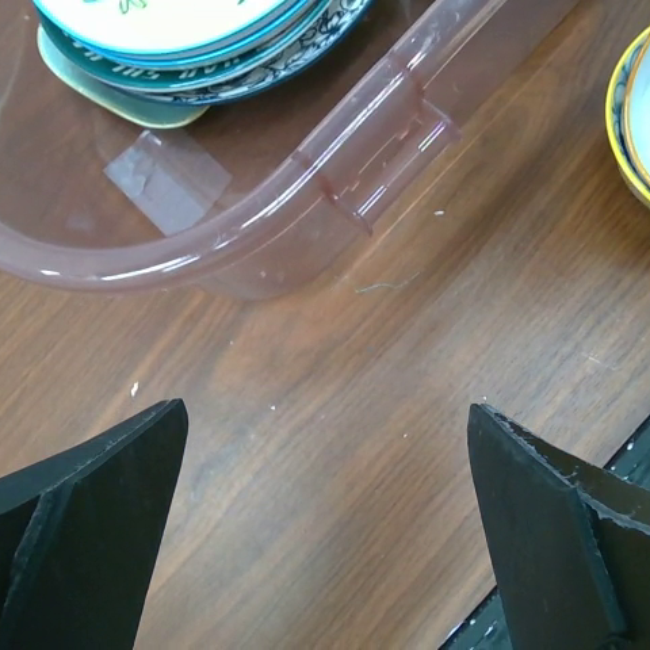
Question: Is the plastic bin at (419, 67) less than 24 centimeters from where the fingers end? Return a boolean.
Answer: true

